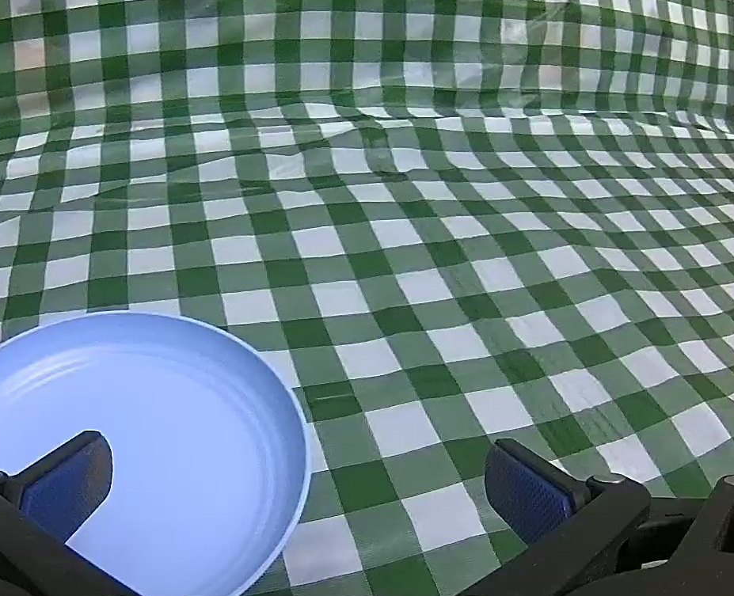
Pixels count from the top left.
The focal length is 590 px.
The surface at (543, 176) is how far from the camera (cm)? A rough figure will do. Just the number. 57
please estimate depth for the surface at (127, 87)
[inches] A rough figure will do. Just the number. 22
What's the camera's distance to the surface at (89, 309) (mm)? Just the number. 353
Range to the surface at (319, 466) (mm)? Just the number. 287
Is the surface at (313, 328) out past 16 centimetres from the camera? yes
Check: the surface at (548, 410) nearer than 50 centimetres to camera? yes
